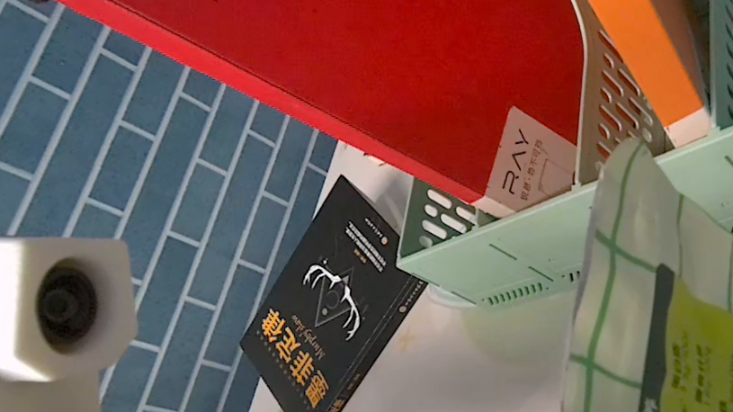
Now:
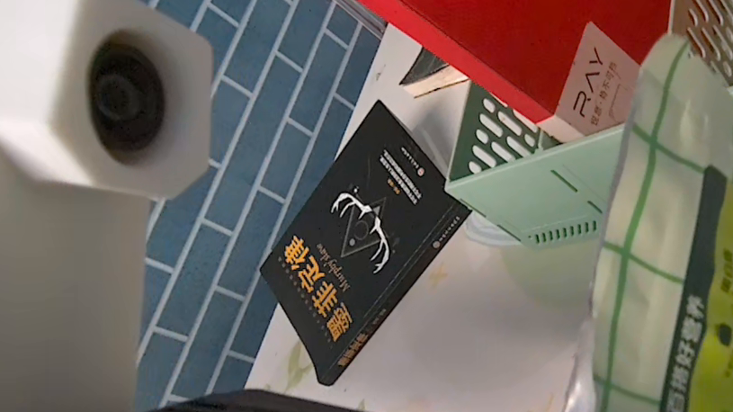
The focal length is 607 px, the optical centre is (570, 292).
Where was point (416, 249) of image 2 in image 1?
[384, 315]
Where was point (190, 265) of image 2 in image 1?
[175, 343]
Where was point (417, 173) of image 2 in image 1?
[381, 241]
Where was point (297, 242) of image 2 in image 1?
[273, 314]
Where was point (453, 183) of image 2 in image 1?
[405, 258]
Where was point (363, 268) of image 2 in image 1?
[337, 336]
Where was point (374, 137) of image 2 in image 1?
[339, 210]
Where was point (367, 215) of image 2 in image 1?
[337, 284]
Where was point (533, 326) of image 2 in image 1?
[492, 384]
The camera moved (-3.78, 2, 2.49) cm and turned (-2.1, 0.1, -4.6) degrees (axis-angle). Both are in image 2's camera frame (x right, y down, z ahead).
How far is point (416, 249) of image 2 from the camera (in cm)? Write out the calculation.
Match in image 1: (384, 315)
Lens distortion: small
Without the rotation = (384, 315) rotated by (2.1, -0.1, 4.6) degrees = (383, 278)
Disparity in x = 383 − 416 = -33 px
Pixels from centre = 383 − 570 = -187 px
Depth = (focal length × move right − pixels from centre × move ahead) ÷ disparity = (607 × (-3.78) − (-187) × 2.49) ÷ (-33) = (-2294.46 − (-465.63)) ÷ (-33) = -1828.83 ÷ (-33) = 55.4 cm
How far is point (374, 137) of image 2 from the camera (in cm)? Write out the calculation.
Match in image 1: (339, 210)
Lens distortion: small, but non-square pixels can throw off triangulation
Depth ≈ 58.2 cm
